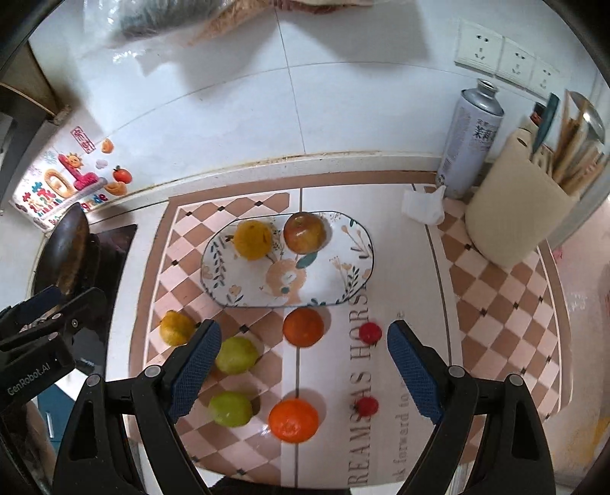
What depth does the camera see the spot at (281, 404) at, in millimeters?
Roughly 256 millimeters.
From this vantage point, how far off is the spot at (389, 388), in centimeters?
Roughly 27.7 centimeters.
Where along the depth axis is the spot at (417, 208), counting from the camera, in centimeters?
Roughly 38.5 centimeters.
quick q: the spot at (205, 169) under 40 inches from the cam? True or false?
True.
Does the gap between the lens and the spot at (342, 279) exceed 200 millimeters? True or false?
True.
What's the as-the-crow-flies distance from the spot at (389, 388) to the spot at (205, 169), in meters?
Roughly 0.533 meters.
